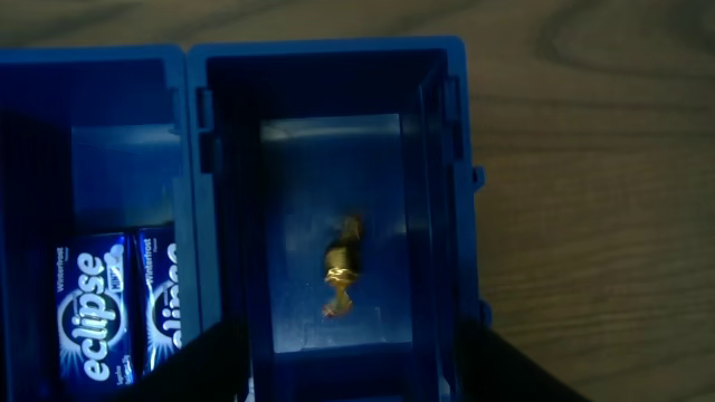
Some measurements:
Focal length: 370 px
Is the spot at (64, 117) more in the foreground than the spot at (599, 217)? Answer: yes
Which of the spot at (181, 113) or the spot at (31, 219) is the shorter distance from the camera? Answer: the spot at (181, 113)
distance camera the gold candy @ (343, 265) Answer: approx. 7.7in
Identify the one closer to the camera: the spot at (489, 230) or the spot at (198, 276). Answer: the spot at (198, 276)
